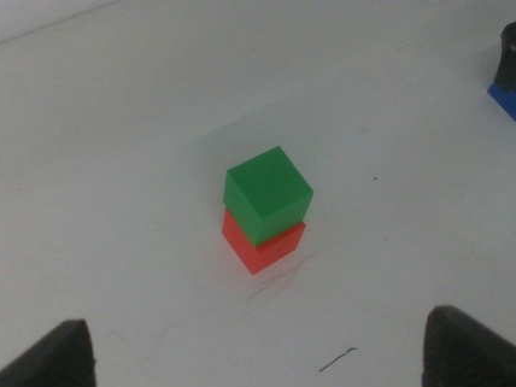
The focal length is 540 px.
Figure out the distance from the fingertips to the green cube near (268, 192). 294 millimeters
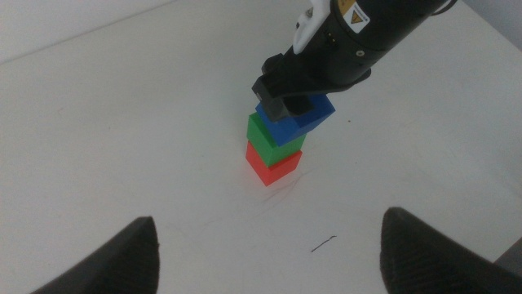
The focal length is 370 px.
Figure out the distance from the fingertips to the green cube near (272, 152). 293 millimeters
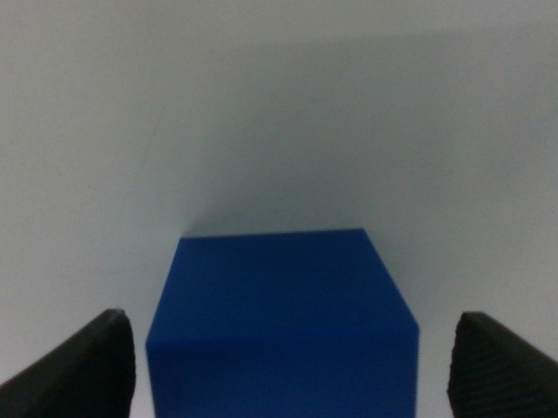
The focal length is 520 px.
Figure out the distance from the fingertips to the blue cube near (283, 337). 26 millimeters
